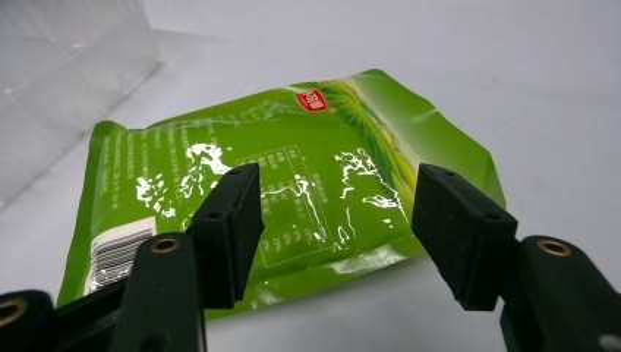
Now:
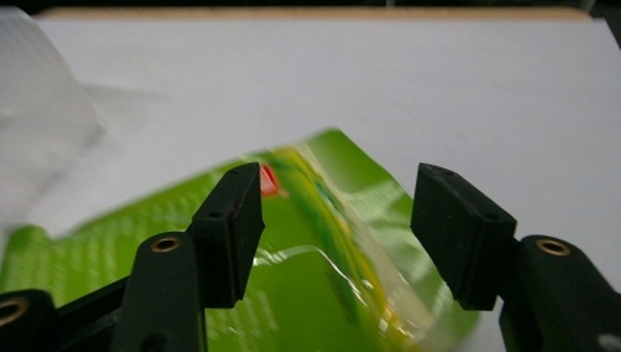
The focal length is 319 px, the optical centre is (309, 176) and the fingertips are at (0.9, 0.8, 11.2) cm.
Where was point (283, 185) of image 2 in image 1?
[331, 104]
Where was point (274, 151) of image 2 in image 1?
[321, 82]
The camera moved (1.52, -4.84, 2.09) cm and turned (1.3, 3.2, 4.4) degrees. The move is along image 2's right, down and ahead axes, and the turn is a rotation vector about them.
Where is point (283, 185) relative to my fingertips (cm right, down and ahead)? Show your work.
In image 1: (331, 104)
Lens distortion: small
Without the rotation = (331, 104) rotated by (-1.3, -3.2, -4.4) degrees = (308, 111)
Disparity in y = 111 - 185 = -74 px
Pixels from centre = 111 - 176 = -65 px
Depth = (focal length · move down - pixels from centre · move ahead) / disparity = (319 · (-4.84) - (-65) · 2.09) / (-74) = (-1543.96 - (-135.85)) / (-74) = -1408.11 / (-74) = 19.0 cm
Right of the camera = (x - centre x) · depth / focal length = (283 - 309) · 19.0 / 319 = -1.5 cm
Down from the camera = (y - centre y) · depth / focal length = (185 - 176) · 19.0 / 319 = 0.5 cm
Offset = (right, down, depth) - fingertips = (-1.5, 0.5, 19.0) - (0.9, 0.8, 11.2) = (-2.4, -0.3, 7.8) cm
If I closed now, would that point be between the fingertips? no
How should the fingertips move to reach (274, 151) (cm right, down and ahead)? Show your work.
In image 1: (321, 82)
Lens distortion: small
Without the rotation = (321, 82) rotated by (-1.3, -3.2, -4.4) degrees = (296, 90)
Disparity in y = 90 - 151 = -61 px
Pixels from centre = 90 - 176 = -86 px
Depth = (focal length · move down - pixels from centre · move ahead) / disparity = (319 · (-4.84) - (-86) · 2.09) / (-61) = (-1543.96 - (-179.74)) / (-61) = -1364.22 / (-61) = 22.4 cm
Right of the camera = (x - centre x) · depth / focal length = (274 - 309) · 22.4 / 319 = -2.5 cm
Down from the camera = (y - centre y) · depth / focal length = (151 - 176) · 22.4 / 319 = -1.8 cm
Offset = (right, down, depth) - fingertips = (-2.5, -1.8, 22.4) - (0.9, 0.8, 11.2) = (-3.4, -2.6, 11.2) cm
If I closed now, would that point be between the fingertips? no
